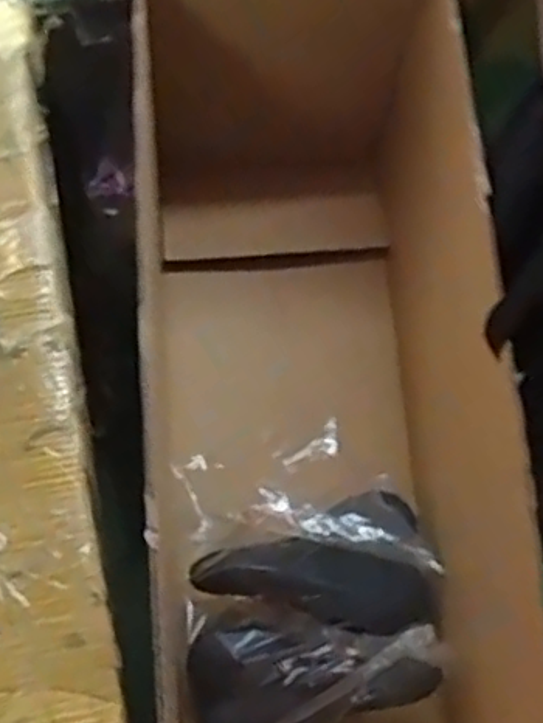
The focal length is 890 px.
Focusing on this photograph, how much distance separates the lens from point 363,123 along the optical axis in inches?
46.73

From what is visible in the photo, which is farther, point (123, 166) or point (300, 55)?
point (123, 166)

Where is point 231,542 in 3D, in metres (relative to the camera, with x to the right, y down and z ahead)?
(-0.044, 0.200, 0.963)

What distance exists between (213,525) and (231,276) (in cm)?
34.1

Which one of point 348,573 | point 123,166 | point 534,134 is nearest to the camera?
point 534,134

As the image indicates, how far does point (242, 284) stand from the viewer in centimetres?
113.3

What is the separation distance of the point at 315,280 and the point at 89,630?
25.40 inches

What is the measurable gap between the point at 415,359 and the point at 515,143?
0.352 metres

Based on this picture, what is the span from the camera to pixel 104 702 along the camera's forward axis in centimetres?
58.9

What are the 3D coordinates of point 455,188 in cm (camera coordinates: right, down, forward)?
(21.0, -19.8, 108.4)

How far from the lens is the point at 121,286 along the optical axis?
1.276 meters

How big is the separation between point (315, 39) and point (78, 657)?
30.99 inches

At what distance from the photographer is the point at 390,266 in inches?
45.72

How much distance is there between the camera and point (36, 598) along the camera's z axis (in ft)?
2.000

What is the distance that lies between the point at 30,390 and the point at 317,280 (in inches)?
21.83

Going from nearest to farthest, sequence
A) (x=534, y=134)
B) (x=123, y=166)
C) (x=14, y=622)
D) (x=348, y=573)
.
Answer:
(x=14, y=622), (x=534, y=134), (x=348, y=573), (x=123, y=166)

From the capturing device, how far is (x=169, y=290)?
3.648 ft

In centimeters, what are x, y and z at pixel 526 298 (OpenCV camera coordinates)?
(17.3, -4.1, 63.4)

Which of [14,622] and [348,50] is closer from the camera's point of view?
[14,622]

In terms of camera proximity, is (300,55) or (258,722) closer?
(258,722)

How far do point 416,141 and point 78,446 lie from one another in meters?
0.681

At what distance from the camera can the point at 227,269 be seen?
1137mm

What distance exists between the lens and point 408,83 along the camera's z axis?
1163 millimetres
